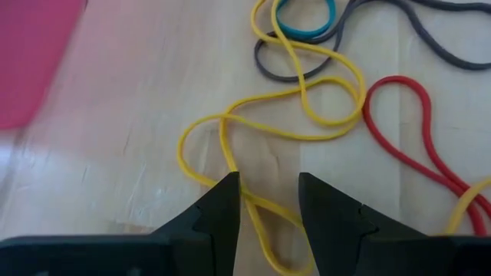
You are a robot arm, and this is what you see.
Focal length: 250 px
(1) The bright pink translucent bin at (x=38, y=21) closer than 0.32 m to the fingertips?
Solution: yep
